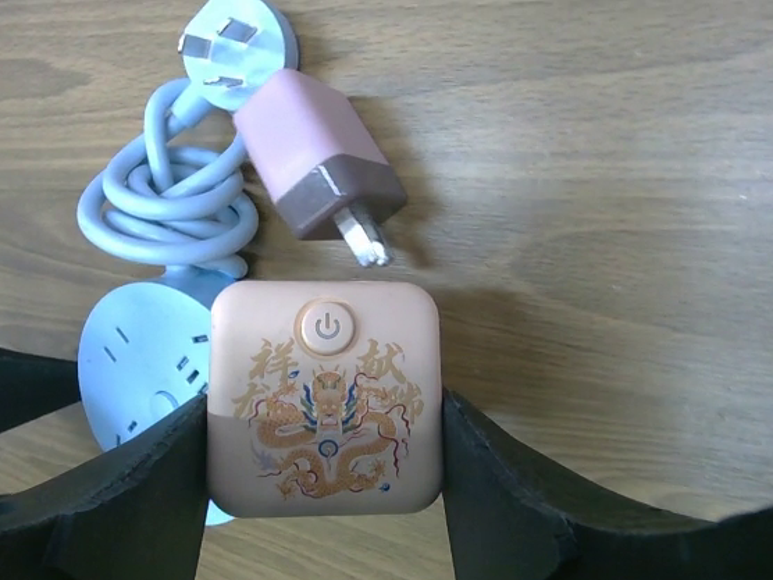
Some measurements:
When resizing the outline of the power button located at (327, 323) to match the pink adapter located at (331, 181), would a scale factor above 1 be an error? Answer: no
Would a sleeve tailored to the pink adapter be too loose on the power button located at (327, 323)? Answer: yes
